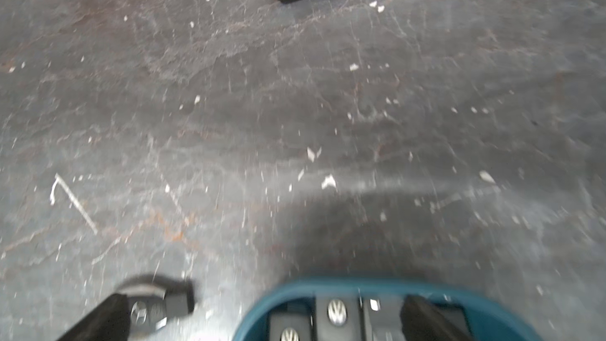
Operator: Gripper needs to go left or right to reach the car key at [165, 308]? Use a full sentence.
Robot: Horizontally, the car key at [165, 308] is offset from the gripper to the left.
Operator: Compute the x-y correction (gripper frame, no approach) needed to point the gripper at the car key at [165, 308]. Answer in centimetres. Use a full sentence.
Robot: Aligning the claw with the car key at [165, 308] in the tool frame takes 8.1 centimetres left and 11.4 centimetres down.
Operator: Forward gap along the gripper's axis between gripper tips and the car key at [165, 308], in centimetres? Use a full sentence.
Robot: The approach-axis offset between the TCP and the car key at [165, 308] is 7.9 centimetres.
